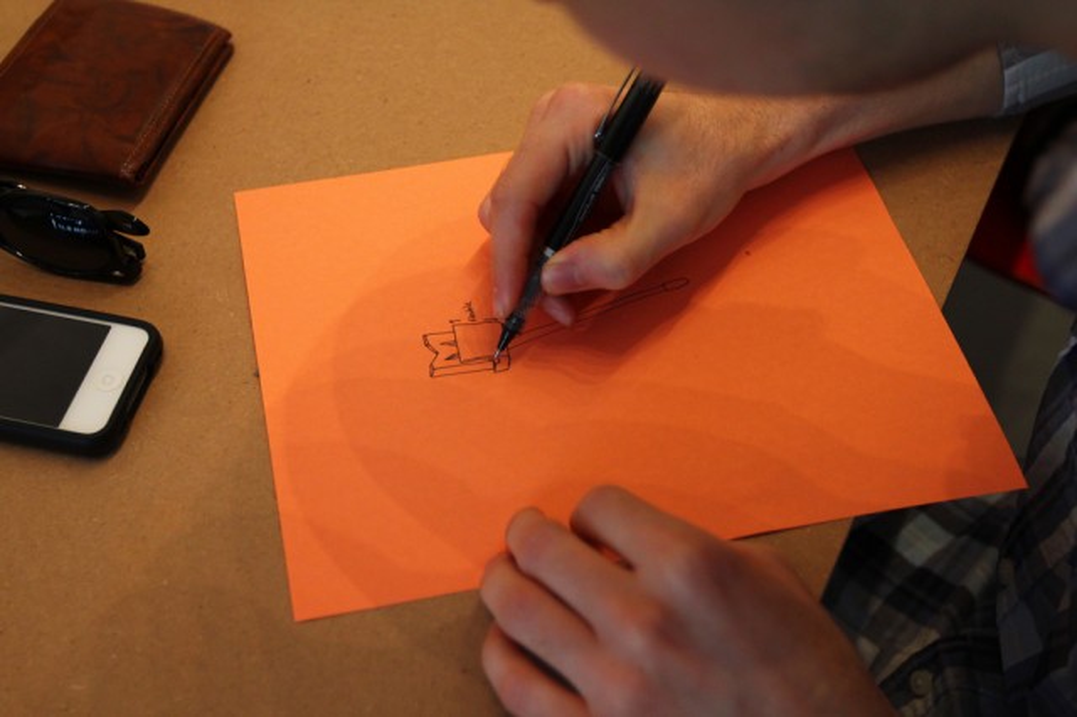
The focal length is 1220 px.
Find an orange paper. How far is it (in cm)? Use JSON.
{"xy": [593, 401], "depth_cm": 45.9}
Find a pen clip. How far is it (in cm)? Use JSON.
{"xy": [615, 105], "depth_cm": 48.5}
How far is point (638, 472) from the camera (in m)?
0.443
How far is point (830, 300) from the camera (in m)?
0.489
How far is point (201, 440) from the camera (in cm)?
45.1
